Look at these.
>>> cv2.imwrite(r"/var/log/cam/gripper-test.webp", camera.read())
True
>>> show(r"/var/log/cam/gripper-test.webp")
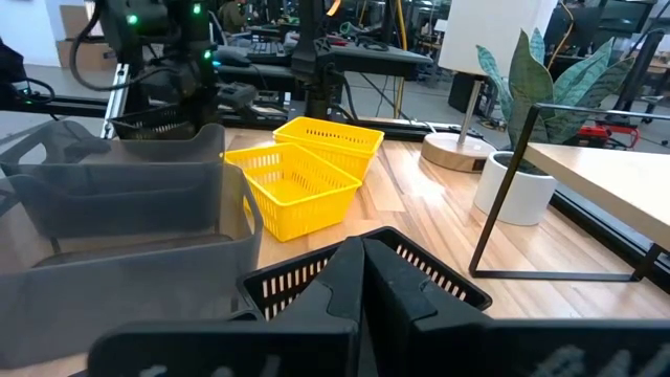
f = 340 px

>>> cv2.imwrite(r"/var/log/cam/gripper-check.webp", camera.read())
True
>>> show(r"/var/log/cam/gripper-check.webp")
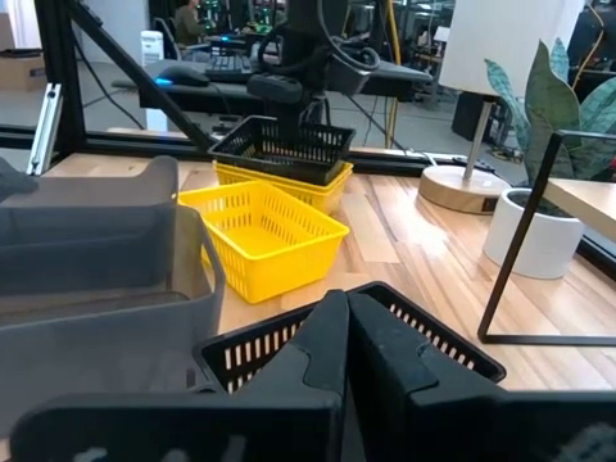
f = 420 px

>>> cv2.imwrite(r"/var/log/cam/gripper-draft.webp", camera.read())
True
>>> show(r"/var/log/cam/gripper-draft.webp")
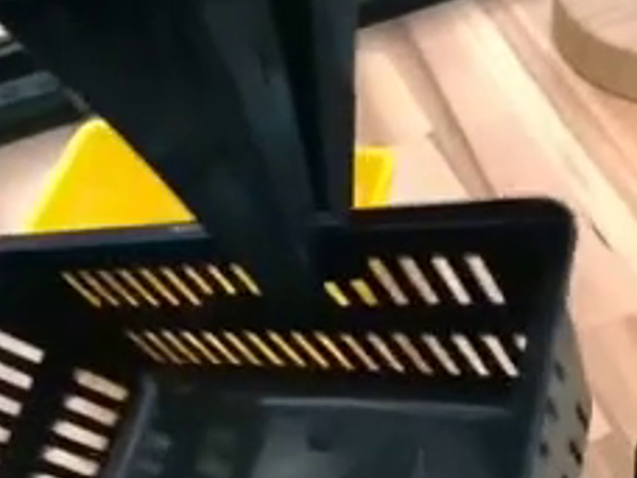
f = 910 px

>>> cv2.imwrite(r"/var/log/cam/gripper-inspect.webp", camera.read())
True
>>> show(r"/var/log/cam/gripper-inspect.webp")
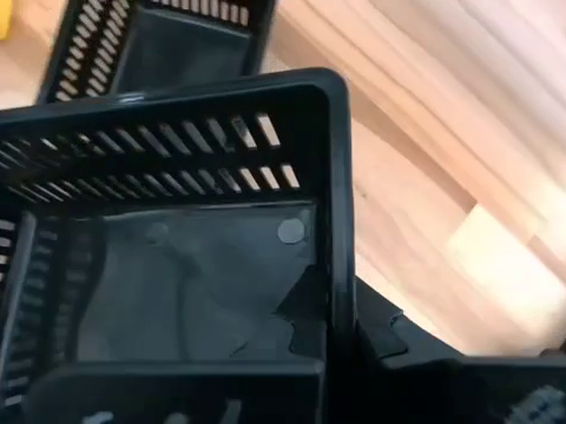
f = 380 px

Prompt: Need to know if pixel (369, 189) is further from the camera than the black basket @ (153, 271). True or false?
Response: True.

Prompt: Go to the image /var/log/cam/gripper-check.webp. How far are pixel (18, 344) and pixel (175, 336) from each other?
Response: 8.1 cm

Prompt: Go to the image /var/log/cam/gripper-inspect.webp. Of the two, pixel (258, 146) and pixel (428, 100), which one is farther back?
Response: pixel (428, 100)

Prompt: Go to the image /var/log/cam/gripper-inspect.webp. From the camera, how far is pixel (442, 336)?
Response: Close to 28.4 cm.

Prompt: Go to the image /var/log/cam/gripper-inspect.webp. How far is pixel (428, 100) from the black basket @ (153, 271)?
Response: Best guess: 24.6 cm.

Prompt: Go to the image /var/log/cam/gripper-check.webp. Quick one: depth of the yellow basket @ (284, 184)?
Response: It's 49.9 cm away.

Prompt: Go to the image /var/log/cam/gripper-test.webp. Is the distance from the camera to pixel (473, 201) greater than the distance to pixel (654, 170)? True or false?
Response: True.

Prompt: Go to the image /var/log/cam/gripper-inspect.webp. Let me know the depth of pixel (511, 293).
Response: It's 29.6 cm away.

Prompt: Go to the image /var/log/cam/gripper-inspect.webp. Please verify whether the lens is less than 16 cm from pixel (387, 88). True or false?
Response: False.

